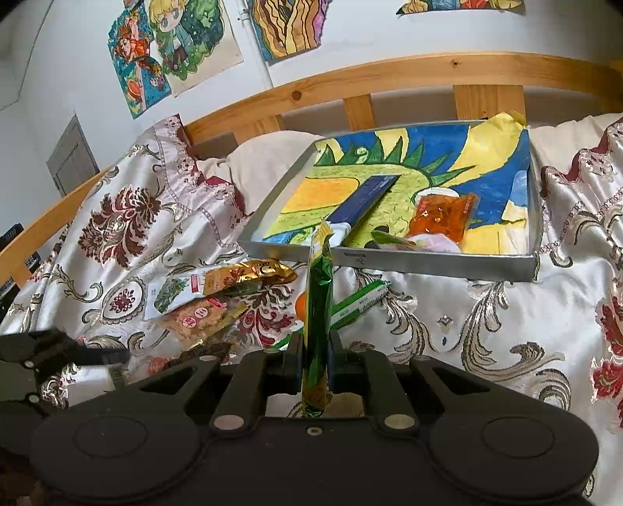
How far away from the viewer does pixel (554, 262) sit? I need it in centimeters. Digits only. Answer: 19.3
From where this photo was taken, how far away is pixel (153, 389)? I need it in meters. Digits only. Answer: 0.069
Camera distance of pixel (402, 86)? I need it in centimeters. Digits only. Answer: 38.3
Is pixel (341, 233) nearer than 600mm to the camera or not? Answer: yes
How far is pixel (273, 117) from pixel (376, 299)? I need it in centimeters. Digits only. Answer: 43.9
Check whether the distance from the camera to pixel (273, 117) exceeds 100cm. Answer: no
